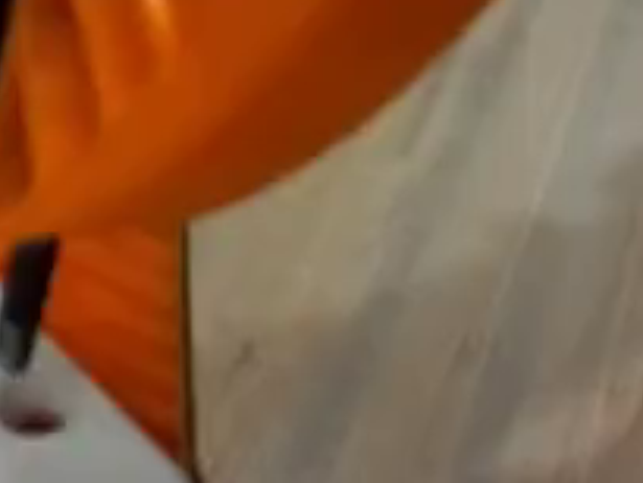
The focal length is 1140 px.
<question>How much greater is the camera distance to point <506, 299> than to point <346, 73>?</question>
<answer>32.9 centimeters.</answer>
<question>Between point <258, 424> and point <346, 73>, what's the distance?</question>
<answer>26.9 centimeters.</answer>
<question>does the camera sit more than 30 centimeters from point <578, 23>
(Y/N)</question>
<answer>Y.</answer>
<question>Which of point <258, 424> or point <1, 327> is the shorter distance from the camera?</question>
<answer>Point <1, 327>.</answer>
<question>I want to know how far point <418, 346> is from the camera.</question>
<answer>40.1 centimeters.</answer>
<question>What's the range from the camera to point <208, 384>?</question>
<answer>36.4 centimeters.</answer>
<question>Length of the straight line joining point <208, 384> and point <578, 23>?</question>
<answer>32.4 centimeters.</answer>
